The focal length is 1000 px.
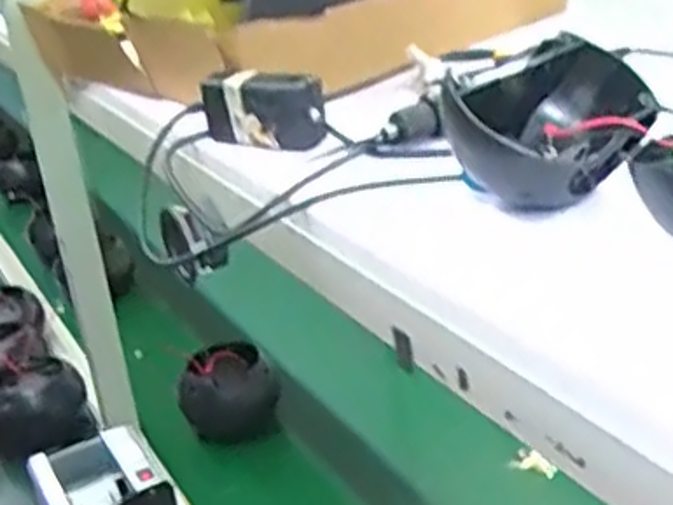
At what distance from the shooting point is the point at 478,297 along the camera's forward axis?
29.13 inches

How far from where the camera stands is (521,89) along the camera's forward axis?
0.592m

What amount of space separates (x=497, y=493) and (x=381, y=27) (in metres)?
0.701

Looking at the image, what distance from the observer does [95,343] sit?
4.672 ft

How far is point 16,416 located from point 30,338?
0.197 m

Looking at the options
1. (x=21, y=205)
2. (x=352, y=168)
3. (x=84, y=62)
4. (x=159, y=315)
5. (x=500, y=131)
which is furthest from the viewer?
(x=21, y=205)

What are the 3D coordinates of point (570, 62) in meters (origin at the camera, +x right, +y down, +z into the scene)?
(0.140, -0.114, 0.598)

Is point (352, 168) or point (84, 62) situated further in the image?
point (84, 62)

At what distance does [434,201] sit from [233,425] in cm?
68.5

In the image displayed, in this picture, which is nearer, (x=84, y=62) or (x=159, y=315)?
(x=84, y=62)

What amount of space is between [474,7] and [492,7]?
0.032 metres

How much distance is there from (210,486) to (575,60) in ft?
2.900

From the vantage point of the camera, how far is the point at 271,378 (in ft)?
4.125

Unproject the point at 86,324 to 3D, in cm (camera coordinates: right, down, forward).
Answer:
(-35.6, 10.2, 141.6)

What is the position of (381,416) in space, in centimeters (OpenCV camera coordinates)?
(7.0, 25.4, 155.0)

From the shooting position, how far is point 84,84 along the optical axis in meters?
1.029

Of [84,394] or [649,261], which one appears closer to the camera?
[649,261]

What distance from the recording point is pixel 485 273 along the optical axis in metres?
0.732

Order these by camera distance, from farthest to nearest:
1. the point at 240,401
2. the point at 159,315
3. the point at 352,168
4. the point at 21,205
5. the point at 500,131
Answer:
the point at 21,205 > the point at 159,315 > the point at 240,401 > the point at 352,168 > the point at 500,131

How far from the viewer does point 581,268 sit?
2.423 feet

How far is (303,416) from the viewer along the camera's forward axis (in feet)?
4.213

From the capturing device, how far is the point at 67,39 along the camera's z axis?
0.968 m

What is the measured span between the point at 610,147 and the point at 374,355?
1105 mm
